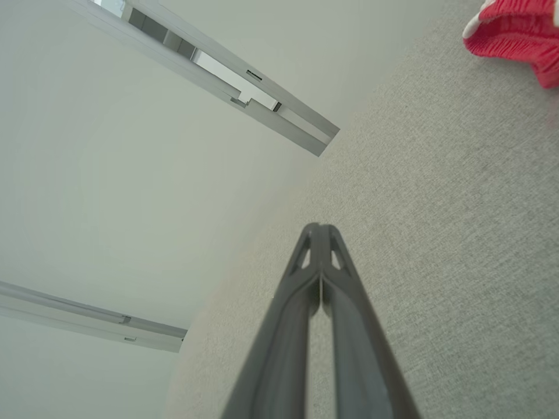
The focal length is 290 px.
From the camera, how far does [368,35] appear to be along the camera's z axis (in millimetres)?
582

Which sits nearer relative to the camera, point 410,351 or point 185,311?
point 410,351

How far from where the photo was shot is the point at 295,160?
0.771 m

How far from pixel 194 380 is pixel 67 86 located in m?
0.655

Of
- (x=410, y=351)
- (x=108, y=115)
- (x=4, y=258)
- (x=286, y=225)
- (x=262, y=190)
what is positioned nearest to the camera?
(x=410, y=351)

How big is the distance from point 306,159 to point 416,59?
47.5 centimetres

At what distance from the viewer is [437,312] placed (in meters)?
0.157

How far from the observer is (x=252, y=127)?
717mm

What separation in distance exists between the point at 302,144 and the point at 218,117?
0.214 meters

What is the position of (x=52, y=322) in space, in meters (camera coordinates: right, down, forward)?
(-0.789, 0.396, 1.067)

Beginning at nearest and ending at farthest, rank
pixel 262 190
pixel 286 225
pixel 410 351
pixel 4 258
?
pixel 410 351 < pixel 286 225 < pixel 262 190 < pixel 4 258

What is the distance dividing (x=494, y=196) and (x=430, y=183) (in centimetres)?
4.9

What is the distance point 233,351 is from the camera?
0.368 meters

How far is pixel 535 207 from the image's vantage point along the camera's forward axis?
5.20 inches

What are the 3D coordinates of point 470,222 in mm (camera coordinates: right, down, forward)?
(114, 8, 160)

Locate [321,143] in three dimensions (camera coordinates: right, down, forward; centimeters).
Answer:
(10.9, -16.8, 73.0)

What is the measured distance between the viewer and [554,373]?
10.3cm

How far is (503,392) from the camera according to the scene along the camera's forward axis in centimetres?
11.6

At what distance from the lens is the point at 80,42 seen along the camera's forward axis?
60.3cm

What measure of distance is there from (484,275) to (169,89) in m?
0.697

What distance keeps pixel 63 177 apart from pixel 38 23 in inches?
14.52

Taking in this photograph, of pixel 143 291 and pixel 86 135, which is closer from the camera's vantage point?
pixel 86 135
